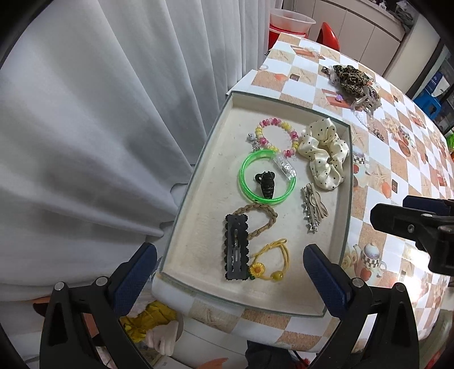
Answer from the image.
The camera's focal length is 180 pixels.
To approach the scalloped black clip from the side away from the cream scrunchie, do I come in from the right or left, in the camera view? left
If the photo were rotated 360 degrees, which side would the cream scrunchie end up on, right or left? right
